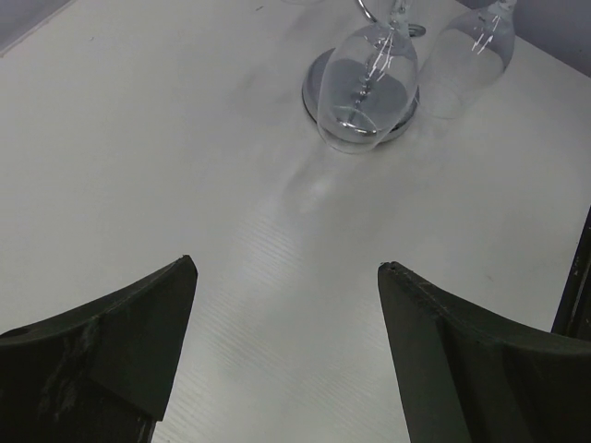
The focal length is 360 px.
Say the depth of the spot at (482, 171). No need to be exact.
Close to 46 centimeters.

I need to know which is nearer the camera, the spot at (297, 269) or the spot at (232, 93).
That would be the spot at (297, 269).

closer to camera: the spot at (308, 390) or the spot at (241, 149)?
It's the spot at (308, 390).

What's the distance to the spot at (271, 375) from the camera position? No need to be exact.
That's 35 centimeters.

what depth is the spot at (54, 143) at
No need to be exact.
Maybe 39 centimeters.

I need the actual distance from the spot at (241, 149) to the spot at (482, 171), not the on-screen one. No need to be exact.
I'd say 31 centimeters.

